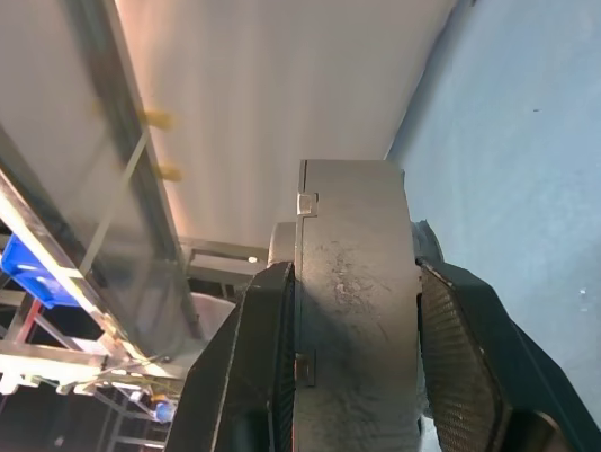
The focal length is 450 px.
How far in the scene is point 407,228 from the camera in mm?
99

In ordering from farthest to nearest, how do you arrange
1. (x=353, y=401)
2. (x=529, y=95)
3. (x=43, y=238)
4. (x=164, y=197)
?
1. (x=164, y=197)
2. (x=43, y=238)
3. (x=529, y=95)
4. (x=353, y=401)

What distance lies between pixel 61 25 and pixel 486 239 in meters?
0.472

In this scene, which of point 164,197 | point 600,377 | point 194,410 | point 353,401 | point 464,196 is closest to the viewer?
point 194,410

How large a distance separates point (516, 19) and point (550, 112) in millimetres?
118

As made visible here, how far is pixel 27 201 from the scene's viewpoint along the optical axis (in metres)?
0.439

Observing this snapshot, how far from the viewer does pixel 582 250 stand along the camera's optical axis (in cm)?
23.0

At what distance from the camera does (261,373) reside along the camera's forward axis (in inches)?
2.55

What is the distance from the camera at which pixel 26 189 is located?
1.425ft

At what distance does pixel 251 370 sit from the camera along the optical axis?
2.59 inches

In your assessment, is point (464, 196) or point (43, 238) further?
point (43, 238)

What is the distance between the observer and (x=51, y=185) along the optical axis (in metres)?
0.479

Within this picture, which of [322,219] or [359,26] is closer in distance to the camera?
[322,219]

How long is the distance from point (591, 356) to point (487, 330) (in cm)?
18.5

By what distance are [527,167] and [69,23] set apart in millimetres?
482

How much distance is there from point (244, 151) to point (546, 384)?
2.403ft

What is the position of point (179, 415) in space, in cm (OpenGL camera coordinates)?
(-1.7, -2.6, -6.2)

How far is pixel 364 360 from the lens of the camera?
0.088 m

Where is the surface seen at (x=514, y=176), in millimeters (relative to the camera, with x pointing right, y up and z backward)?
(153, 35, -313)

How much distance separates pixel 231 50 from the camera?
584mm

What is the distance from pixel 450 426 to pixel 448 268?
29mm

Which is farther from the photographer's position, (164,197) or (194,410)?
(164,197)

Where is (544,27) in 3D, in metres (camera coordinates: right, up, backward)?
(0.172, 0.140, -0.307)
